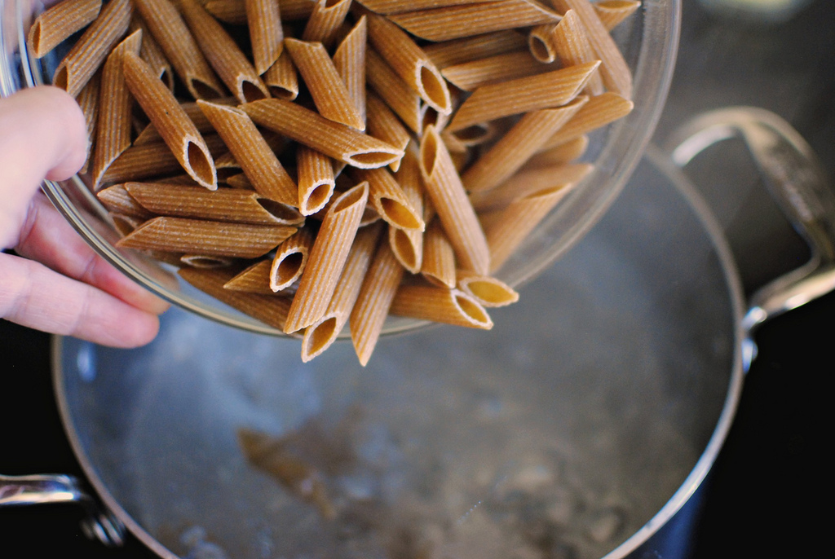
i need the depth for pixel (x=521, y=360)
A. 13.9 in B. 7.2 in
A
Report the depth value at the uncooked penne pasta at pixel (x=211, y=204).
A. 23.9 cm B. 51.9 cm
A
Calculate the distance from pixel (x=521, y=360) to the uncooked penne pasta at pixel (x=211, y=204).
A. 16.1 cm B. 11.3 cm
A
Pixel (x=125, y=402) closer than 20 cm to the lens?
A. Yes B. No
B
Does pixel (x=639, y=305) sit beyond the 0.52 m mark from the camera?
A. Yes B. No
B
